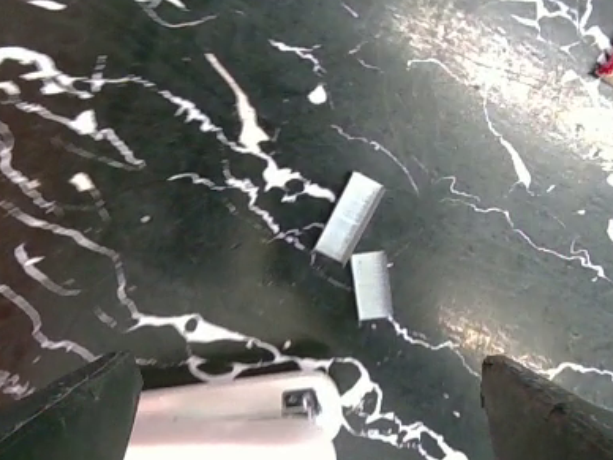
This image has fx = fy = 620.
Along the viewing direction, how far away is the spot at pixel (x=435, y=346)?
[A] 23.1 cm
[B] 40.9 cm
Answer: A
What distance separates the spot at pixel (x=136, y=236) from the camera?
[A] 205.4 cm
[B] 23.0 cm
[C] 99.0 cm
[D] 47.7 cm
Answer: B
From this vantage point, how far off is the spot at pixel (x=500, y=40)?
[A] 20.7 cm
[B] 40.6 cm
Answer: A
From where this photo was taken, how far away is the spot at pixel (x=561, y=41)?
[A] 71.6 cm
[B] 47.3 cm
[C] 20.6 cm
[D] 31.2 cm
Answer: C
